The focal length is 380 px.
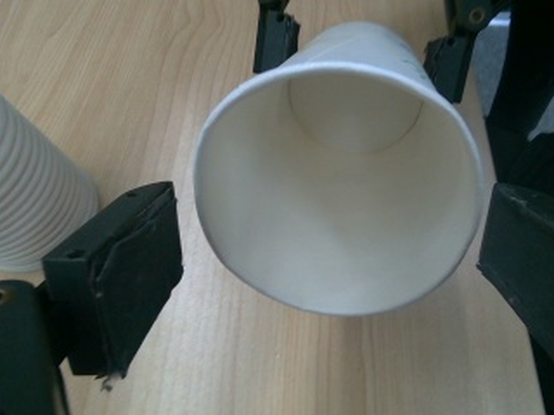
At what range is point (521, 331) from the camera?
19.2 cm

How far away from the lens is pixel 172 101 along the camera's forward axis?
277mm

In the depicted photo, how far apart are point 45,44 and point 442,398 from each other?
1.218 ft

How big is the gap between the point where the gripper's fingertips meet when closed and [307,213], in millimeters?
25

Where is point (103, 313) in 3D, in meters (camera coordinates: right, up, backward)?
(-0.031, -0.019, -0.071)

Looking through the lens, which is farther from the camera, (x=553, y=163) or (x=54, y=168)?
(x=553, y=163)

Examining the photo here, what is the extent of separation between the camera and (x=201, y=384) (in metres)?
0.20

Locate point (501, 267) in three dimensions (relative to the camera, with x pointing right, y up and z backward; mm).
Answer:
(54, -14, -86)

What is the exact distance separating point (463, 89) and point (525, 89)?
0.33 meters

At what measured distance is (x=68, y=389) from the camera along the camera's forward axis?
0.20 metres

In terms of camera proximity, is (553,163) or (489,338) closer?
(489,338)

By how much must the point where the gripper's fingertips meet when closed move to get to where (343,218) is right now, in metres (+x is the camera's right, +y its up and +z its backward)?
(0.005, -0.002, -0.024)

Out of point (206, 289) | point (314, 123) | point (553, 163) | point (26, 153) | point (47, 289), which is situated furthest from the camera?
point (553, 163)

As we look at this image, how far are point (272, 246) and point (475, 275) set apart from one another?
0.15 m

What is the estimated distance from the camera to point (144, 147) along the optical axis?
26.1cm

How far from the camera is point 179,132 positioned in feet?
0.87

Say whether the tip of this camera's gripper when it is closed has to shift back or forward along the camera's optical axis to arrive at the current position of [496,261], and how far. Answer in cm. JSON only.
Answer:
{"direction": "back", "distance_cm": 2.2}

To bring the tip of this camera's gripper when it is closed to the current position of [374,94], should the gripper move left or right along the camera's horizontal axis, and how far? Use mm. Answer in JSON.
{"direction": "right", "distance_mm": 19}

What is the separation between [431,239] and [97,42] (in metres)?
0.31

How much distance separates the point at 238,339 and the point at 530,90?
0.40m

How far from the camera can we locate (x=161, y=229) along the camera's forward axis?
0.09 meters

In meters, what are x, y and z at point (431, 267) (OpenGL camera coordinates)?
(0.043, -0.016, -0.100)

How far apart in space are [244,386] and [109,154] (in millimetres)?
172

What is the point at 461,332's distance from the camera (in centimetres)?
19.4

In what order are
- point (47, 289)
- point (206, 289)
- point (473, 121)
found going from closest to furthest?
point (47, 289), point (206, 289), point (473, 121)

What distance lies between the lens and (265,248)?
118 mm

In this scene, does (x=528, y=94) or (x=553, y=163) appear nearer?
(x=553, y=163)
